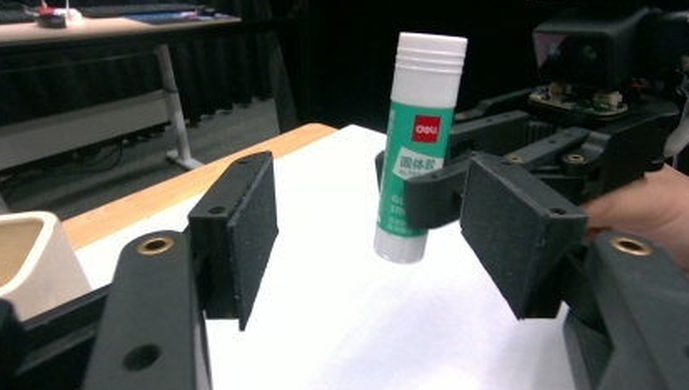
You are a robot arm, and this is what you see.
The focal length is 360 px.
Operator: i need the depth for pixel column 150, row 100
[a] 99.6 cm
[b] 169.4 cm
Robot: b
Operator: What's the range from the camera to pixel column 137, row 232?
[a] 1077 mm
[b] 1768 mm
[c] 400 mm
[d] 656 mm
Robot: c
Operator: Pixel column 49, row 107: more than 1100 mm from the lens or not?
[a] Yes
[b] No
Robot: a
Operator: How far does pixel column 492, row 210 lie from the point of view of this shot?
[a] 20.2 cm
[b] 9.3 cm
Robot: b
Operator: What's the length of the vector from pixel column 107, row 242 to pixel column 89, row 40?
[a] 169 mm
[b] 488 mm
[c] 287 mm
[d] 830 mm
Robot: d
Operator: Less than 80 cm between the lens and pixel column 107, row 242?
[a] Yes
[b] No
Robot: a
